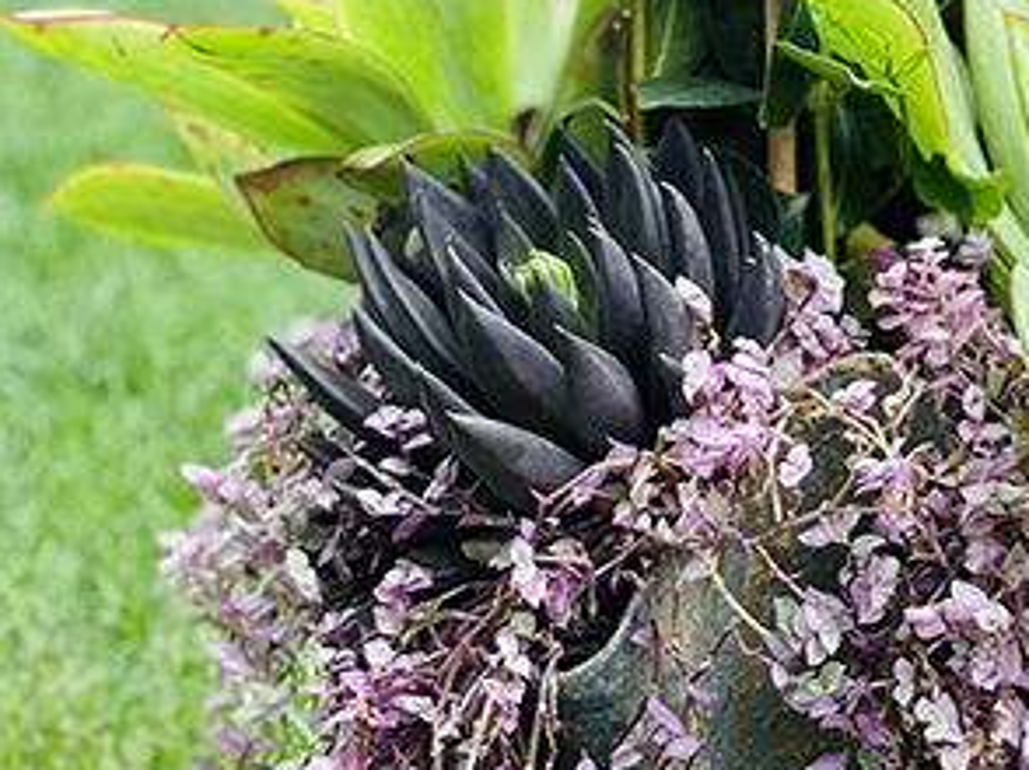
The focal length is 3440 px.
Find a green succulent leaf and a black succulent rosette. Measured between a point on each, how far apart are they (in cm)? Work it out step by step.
Green succulent leaf: at (243, 75), depth ~ 119.9 cm
Black succulent rosette: at (547, 309), depth ~ 103.7 cm
Difference across the image ~ 13.7 cm
Depth difference = 119.9 - 103.7 = 16.2 cm
Total distance = sqrt(difference across the image**2 + depth difference**2) = sqrt(13.7**2 + 16.2**2) = 21.2 cm
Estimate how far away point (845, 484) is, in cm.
104.3
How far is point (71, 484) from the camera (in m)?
1.611
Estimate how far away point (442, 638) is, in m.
1.040
